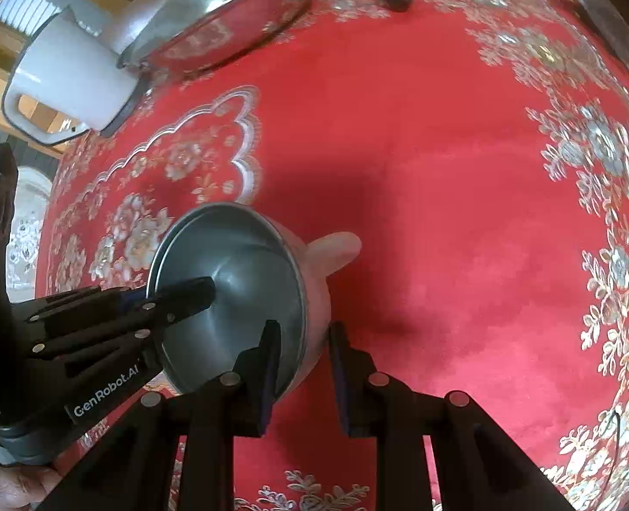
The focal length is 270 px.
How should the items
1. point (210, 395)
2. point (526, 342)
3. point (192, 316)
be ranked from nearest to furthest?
point (210, 395)
point (526, 342)
point (192, 316)

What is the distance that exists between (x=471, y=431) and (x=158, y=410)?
9.0 cm

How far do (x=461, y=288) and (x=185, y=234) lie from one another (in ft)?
0.50

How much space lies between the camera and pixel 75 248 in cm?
29.2

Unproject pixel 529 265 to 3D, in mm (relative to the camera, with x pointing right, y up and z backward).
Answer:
(121, -5, -115)

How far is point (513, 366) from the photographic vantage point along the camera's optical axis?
10.8cm

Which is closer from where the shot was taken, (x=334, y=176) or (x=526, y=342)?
(x=526, y=342)

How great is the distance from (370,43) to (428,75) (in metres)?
0.07

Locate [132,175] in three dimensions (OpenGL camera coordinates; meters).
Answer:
(-0.215, 0.097, -0.253)

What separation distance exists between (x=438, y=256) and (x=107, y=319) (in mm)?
192

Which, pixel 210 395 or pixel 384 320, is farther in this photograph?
pixel 384 320

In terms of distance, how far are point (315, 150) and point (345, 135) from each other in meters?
0.02

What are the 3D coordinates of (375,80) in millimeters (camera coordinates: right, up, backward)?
(47, 133, -168)

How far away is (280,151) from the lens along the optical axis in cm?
18.2

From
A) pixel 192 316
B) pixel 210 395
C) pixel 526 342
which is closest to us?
pixel 210 395

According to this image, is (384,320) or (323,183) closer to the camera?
(384,320)

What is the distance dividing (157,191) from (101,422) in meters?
0.31

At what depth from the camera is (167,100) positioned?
26.4cm

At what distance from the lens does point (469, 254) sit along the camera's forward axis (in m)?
0.13

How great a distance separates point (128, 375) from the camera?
0.07m

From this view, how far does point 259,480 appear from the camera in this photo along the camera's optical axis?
14.1cm

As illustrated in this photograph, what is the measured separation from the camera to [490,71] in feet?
0.45

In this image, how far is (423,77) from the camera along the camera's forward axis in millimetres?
155
